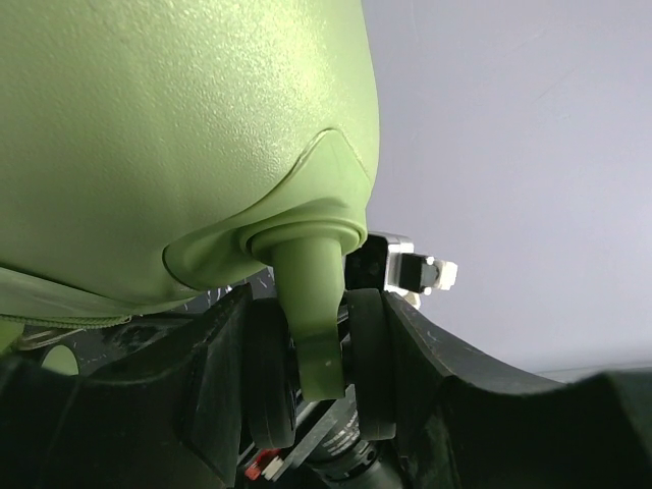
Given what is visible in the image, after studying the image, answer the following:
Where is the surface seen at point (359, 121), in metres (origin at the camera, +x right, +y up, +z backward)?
(0.010, 0.038, -0.120)

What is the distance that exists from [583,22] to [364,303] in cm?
50.0

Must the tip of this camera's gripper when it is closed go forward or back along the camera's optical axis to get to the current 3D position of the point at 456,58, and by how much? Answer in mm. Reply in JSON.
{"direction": "forward", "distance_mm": 323}

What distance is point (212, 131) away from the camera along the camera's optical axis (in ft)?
0.299

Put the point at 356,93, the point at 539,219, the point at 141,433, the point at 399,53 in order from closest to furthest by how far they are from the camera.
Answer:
the point at 141,433 → the point at 356,93 → the point at 399,53 → the point at 539,219

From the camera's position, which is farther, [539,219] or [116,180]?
[539,219]

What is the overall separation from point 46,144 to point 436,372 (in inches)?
3.53

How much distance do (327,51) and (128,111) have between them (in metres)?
0.052

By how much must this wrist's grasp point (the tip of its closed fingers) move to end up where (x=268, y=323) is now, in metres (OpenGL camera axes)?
(-0.014, 0.000, 0.045)

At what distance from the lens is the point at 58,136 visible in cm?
7.9

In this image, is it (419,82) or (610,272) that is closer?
(419,82)

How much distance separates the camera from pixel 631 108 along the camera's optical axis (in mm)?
472

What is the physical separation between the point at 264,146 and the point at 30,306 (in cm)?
7.9

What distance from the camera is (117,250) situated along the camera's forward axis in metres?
0.103

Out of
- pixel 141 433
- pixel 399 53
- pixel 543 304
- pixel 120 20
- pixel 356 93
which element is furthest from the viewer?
pixel 543 304

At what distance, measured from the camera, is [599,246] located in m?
0.565

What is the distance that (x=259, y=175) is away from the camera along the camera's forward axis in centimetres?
10.1

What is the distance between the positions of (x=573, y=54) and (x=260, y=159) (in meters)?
0.507

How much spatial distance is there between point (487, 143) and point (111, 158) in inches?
20.41

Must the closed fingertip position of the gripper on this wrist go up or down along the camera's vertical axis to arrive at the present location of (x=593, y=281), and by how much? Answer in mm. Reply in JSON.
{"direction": "down", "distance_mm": 31}

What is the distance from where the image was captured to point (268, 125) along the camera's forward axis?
0.097 meters

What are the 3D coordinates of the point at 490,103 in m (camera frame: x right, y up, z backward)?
(0.204, 0.181, -0.494)

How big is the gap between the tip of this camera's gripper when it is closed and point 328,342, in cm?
3.7

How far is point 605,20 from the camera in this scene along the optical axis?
1.423 ft

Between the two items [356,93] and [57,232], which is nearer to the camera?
[57,232]

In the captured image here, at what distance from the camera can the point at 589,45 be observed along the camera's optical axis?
44.7 cm

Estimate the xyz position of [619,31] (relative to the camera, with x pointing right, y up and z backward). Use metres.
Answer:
(0.324, 0.241, -0.437)
